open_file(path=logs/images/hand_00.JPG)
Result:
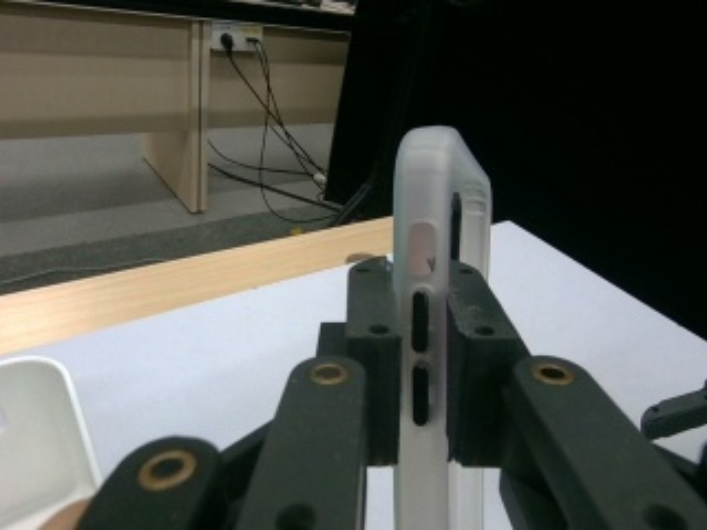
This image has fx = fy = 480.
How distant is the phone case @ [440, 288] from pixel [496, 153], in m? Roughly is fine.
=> 1.29 meters
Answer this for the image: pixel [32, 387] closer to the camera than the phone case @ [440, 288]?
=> No
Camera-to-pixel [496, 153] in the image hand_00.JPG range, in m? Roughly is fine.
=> 1.29 meters
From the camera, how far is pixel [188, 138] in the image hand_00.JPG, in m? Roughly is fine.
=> 1.69 meters
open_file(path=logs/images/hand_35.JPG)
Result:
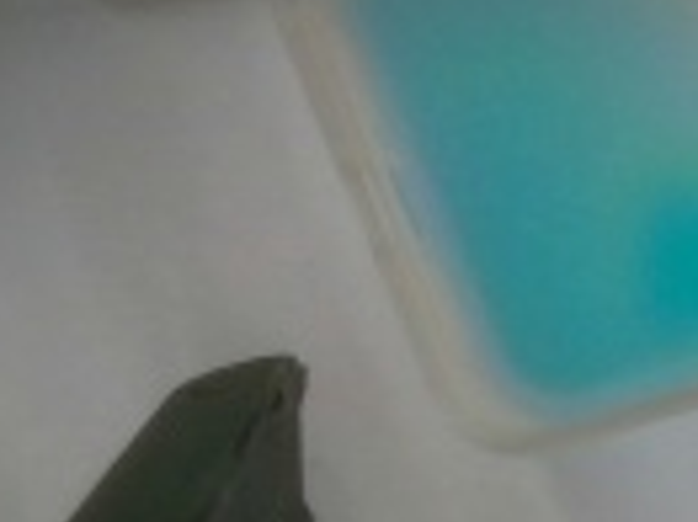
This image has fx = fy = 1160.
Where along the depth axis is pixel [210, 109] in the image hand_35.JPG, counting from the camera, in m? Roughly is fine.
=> 0.25 meters
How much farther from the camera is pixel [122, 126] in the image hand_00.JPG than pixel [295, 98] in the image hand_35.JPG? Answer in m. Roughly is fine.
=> 1.29 meters
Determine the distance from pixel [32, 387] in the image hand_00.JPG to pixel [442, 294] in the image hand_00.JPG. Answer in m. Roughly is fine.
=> 0.23 meters
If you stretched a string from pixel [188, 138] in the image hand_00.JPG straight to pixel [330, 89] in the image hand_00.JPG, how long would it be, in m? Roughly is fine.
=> 0.55 meters
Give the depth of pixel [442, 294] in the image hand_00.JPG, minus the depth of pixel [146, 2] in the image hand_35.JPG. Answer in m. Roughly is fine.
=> -0.18 meters
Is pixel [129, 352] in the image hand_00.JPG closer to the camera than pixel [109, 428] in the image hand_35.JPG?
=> No
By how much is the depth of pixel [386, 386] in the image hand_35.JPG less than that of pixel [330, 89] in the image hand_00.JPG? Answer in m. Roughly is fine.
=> 1.62 meters
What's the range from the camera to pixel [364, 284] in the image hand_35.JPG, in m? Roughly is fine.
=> 0.23 meters
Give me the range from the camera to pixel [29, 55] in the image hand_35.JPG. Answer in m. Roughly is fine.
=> 0.26 meters
